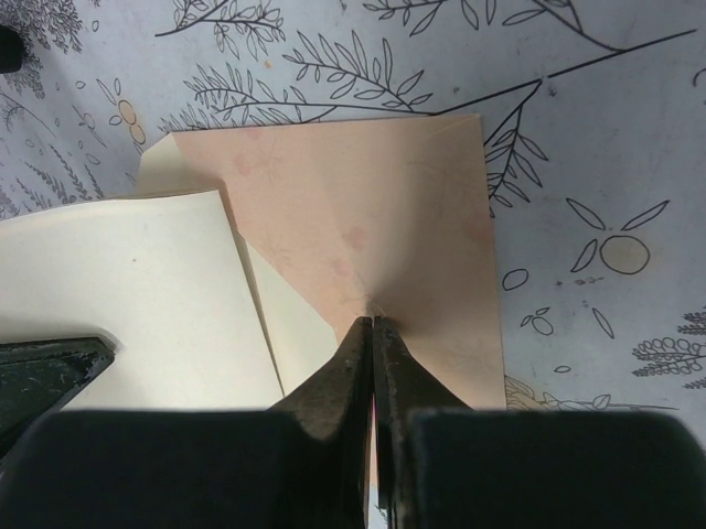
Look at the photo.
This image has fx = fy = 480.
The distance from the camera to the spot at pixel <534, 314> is 11.4 centimetres.
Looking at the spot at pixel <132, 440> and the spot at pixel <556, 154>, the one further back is the spot at pixel <556, 154>.
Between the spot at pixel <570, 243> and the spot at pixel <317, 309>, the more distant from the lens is the spot at pixel <317, 309>.
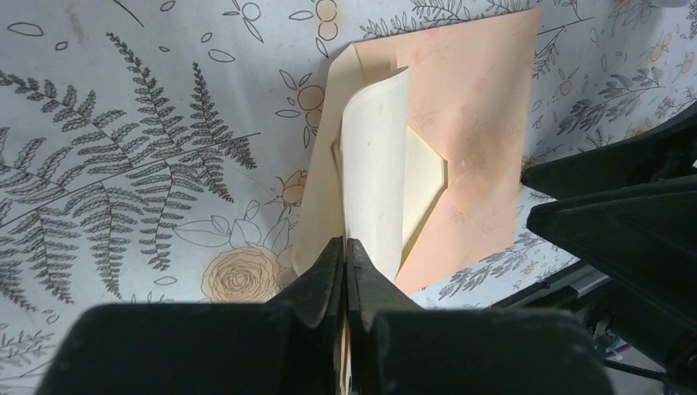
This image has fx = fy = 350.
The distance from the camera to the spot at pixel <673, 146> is 20.5 centimetres.
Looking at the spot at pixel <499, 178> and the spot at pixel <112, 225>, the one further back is the spot at pixel <499, 178>.
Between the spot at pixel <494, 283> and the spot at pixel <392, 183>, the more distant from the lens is the spot at pixel <494, 283>.
